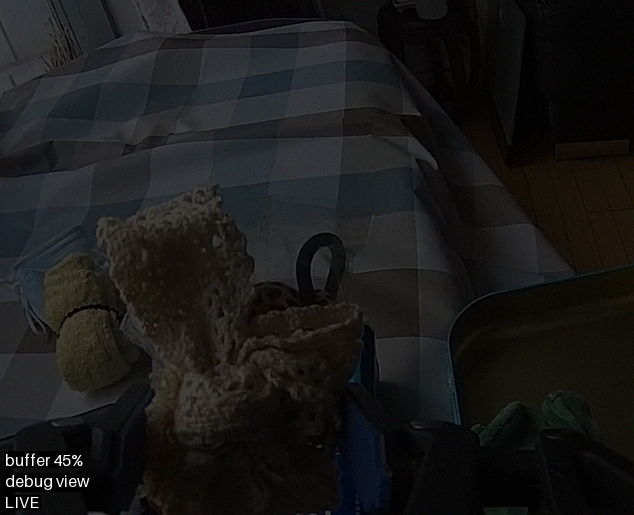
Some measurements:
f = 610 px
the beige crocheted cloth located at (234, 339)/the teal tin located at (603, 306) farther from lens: teal tin
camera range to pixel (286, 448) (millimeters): 116
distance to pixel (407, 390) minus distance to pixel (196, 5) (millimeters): -634
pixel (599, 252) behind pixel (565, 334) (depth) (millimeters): 571
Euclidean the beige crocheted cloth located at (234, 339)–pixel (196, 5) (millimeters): 987
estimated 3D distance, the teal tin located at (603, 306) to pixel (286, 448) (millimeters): 287
